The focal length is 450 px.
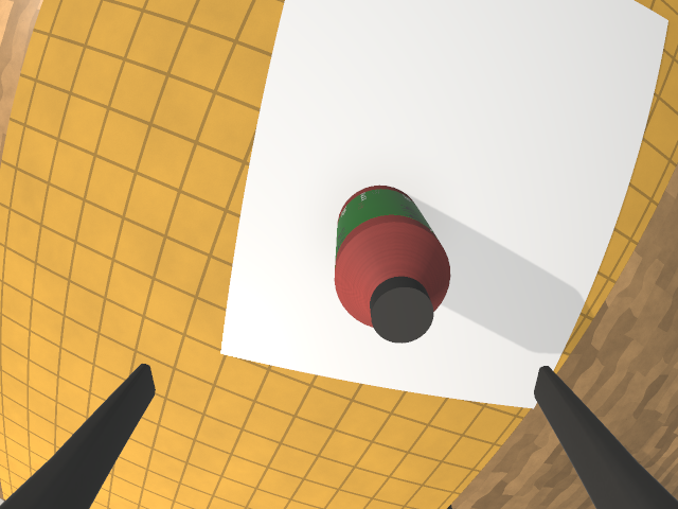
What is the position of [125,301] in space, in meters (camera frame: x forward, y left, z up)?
(0.378, 0.196, -0.043)

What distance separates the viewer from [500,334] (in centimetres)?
38.2

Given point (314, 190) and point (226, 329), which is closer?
point (314, 190)

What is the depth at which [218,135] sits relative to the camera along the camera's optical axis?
32.8 cm

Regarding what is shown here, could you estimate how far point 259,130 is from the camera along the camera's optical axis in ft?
1.068

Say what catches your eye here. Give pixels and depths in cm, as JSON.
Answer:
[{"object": "bottle", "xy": [389, 264], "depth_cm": 22.5}]

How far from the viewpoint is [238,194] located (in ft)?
1.129

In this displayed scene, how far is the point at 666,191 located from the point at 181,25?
1.324m

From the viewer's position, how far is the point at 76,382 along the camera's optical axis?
0.413 m

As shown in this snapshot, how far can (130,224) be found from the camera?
0.353m

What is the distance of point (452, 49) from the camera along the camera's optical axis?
0.992 ft

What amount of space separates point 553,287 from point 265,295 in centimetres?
25.2

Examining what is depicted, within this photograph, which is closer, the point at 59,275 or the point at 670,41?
the point at 670,41

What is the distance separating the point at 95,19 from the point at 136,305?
0.254 metres

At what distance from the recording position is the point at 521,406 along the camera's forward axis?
411 mm

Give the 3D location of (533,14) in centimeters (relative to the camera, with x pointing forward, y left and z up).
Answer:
(29.0, -15.0, 18.5)

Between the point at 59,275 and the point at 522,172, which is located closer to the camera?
the point at 522,172

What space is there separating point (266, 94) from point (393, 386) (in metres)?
0.276
